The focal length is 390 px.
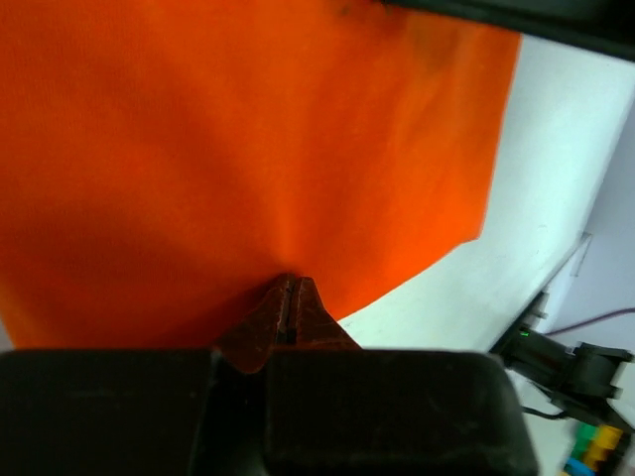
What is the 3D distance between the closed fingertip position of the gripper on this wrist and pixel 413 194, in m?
0.072

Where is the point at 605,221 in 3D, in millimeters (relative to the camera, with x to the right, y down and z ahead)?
(494, -34, 644)

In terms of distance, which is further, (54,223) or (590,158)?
(590,158)

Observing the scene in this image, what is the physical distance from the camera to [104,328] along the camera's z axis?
0.107 m

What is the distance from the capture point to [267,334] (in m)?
0.089

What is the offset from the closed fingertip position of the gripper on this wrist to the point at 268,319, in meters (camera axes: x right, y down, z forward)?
(-0.005, 0.003, -0.050)

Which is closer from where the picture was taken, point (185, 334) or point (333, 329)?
point (333, 329)

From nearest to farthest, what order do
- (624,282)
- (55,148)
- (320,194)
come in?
(55,148)
(320,194)
(624,282)

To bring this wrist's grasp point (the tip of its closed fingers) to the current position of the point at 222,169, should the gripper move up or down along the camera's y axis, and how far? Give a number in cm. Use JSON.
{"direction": "up", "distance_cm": 3.7}

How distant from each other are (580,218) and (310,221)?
1.950ft

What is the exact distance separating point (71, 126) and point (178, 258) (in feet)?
0.145

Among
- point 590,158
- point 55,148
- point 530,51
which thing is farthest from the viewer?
point 590,158

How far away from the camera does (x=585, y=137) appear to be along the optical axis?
42.3 cm

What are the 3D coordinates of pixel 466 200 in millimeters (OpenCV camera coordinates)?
(90, -24, 224)

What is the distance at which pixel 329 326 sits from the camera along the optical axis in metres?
0.095

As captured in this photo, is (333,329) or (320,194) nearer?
(333,329)

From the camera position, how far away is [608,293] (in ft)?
2.285

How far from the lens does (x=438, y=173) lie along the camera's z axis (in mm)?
188

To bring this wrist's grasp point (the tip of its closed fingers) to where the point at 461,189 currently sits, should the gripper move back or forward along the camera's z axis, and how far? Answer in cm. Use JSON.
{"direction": "forward", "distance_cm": 6.3}

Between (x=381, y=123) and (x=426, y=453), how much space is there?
132mm

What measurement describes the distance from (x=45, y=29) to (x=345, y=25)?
3.13 inches

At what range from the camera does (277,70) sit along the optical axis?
0.363ft

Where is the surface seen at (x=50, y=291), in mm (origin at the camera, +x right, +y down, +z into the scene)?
(-63, 12, 94)

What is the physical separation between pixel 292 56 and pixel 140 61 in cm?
4.3

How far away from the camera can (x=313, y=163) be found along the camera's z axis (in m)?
0.133

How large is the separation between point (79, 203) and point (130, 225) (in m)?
0.013

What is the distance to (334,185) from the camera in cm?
14.5
